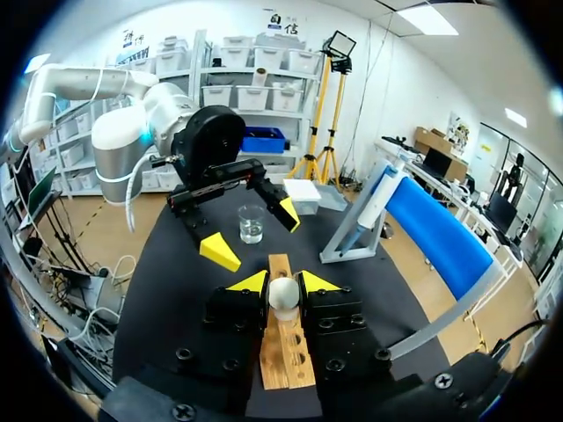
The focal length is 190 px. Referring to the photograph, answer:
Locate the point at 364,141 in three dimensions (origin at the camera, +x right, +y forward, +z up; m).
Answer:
(1.187, 2.490, 0.961)

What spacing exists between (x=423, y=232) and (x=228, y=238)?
443 millimetres

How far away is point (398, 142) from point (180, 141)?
2450 millimetres

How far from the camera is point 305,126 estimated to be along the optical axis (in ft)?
6.959

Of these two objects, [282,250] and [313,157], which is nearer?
[282,250]

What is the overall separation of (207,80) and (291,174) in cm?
144.6

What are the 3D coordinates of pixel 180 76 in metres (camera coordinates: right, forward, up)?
(-1.152, 1.430, 1.423)

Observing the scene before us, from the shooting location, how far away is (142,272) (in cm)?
32.5

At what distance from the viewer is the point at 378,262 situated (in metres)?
0.453

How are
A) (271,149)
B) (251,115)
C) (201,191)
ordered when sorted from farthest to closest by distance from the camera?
1. (251,115)
2. (271,149)
3. (201,191)

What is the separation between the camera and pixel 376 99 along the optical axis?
213.3 centimetres

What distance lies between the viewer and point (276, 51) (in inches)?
50.38

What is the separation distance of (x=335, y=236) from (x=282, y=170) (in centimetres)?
184.4

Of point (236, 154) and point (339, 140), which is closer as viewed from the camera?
point (236, 154)

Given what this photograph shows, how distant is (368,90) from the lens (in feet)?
6.689

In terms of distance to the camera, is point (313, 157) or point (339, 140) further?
point (339, 140)

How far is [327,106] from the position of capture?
2.079 metres

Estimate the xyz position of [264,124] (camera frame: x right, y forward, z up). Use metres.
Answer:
(-0.262, 2.149, 1.018)

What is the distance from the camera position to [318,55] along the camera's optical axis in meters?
1.315

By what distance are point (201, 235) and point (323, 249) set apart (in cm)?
38.7

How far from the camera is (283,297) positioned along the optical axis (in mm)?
92

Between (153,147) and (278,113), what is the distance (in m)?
1.371

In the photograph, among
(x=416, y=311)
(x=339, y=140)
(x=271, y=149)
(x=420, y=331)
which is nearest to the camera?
(x=420, y=331)
